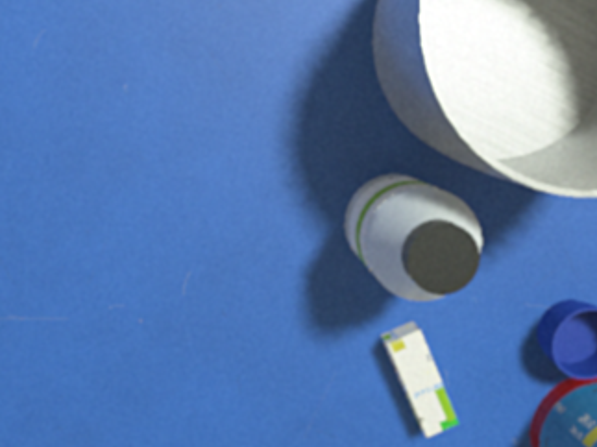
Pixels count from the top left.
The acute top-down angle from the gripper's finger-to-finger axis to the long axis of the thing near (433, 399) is 65°.
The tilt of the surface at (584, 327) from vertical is 90°.
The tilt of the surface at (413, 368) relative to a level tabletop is 0°.
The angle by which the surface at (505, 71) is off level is 0°.
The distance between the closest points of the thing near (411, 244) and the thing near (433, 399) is 0.031 metres.
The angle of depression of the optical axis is 80°.
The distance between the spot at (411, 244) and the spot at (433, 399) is 0.137 metres.
